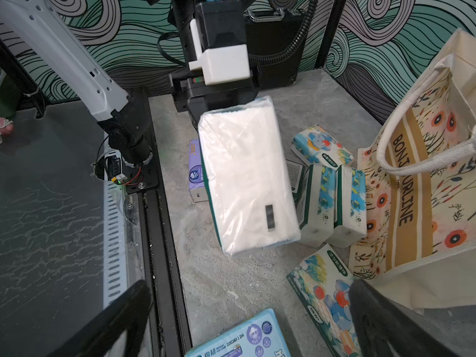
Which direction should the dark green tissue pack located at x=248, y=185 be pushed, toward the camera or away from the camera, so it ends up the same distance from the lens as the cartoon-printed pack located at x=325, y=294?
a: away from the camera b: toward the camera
a
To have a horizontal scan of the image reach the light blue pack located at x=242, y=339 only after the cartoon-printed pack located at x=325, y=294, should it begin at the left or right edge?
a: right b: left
a
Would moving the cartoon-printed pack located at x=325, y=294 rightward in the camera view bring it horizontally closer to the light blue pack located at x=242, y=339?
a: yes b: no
b
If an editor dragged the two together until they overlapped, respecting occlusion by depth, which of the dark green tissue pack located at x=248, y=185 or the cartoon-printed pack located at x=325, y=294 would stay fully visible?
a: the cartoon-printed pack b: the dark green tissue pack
b
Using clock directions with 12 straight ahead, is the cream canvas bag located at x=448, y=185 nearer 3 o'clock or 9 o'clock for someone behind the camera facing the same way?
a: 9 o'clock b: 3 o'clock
b
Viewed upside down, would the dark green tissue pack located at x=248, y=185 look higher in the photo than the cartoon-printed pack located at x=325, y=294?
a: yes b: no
b
